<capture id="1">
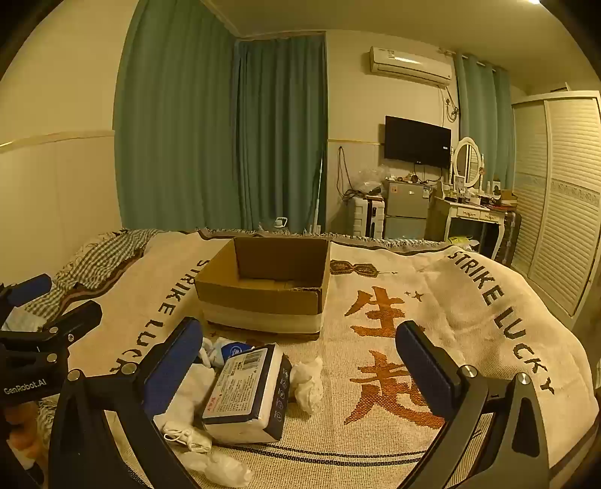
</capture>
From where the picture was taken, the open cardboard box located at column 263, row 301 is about 34.1 cm away.
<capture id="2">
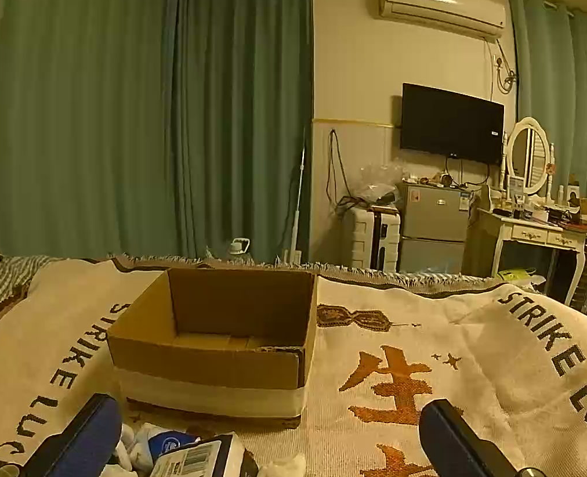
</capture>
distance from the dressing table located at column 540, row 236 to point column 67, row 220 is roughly 243.8 cm
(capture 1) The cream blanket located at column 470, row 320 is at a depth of 33.2 cm.
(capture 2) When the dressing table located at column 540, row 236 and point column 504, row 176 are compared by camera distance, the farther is point column 504, row 176.
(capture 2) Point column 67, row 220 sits 122.6 cm from the camera.
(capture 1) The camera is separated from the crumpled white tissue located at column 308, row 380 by 23.2 cm.
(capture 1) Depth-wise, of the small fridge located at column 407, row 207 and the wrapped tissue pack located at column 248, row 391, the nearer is the wrapped tissue pack.
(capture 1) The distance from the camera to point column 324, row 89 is 185.7 cm.
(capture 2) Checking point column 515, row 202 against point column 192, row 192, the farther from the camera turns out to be point column 192, row 192.
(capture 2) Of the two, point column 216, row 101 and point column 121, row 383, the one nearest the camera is point column 121, row 383.
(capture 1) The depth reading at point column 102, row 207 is 68.5 cm.
